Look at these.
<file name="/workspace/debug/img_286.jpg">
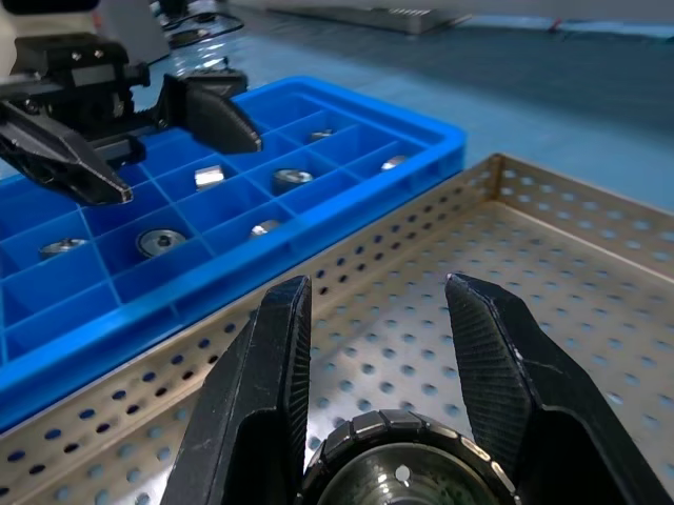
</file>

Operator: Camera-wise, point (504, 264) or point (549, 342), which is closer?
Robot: point (549, 342)
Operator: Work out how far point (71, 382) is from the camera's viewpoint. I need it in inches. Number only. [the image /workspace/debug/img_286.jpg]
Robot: 7.2
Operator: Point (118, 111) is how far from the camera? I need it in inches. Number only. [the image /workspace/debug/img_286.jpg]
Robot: 7.7
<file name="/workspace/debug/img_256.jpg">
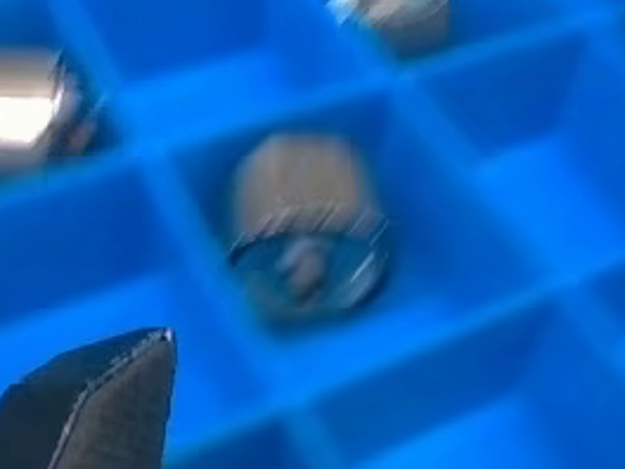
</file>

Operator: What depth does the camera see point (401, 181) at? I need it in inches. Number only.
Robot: 7.4
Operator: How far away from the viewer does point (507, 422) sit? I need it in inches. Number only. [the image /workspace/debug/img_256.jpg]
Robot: 6.8
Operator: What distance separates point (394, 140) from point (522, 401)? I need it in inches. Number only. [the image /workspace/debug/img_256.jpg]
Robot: 2.3
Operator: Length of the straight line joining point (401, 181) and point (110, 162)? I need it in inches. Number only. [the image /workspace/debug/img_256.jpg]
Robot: 2.3
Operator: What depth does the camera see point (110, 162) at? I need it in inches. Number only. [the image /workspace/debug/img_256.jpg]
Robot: 6.6
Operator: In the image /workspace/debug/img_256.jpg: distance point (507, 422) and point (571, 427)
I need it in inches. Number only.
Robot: 0.5
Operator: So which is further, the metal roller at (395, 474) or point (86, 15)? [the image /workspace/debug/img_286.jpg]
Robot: point (86, 15)
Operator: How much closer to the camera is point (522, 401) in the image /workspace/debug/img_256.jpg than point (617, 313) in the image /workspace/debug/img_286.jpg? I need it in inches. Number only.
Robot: 2.0
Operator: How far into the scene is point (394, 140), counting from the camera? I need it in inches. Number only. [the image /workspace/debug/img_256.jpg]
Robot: 7.4
